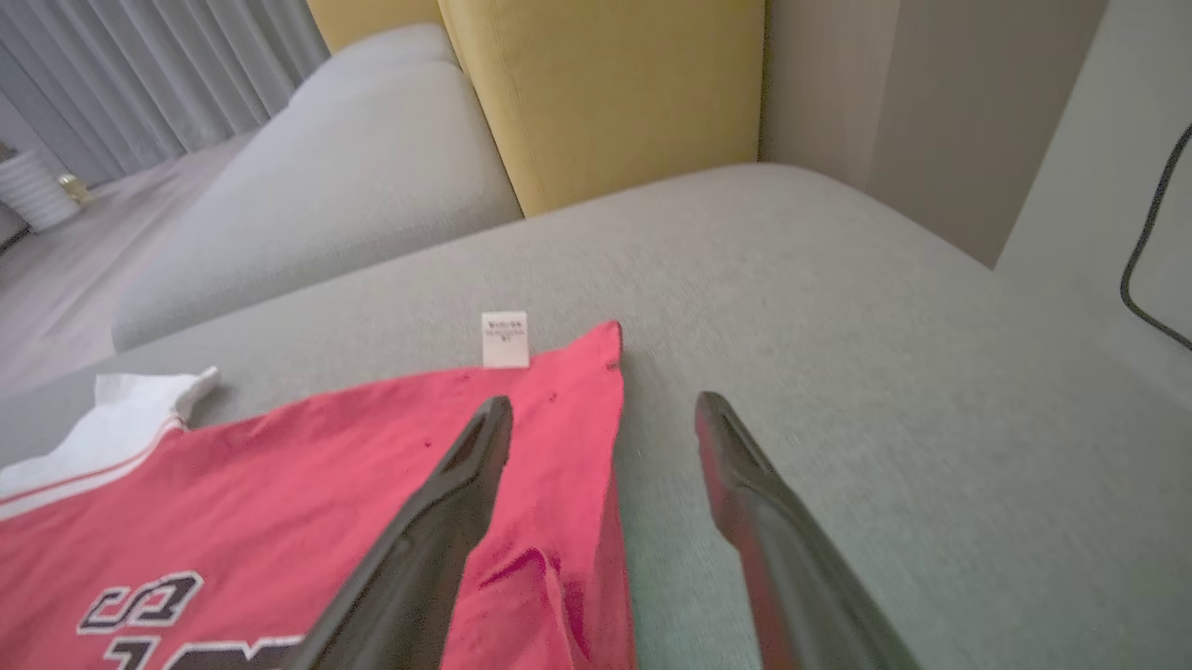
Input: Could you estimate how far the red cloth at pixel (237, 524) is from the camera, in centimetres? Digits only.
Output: 22.3
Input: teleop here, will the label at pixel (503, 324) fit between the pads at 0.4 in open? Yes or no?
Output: no
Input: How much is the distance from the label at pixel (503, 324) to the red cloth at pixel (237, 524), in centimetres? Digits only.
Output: 16.7
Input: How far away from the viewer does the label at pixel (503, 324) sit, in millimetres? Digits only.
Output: 258
